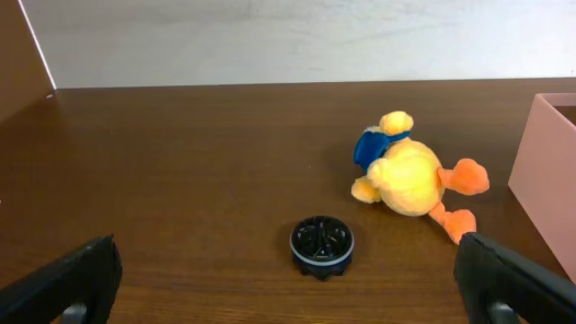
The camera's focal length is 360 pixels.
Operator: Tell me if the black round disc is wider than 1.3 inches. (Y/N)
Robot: Y.
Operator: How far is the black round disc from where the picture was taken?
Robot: Roughly 11.2 inches from the viewpoint.
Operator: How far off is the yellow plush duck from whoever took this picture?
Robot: I'd say 12.0 inches.
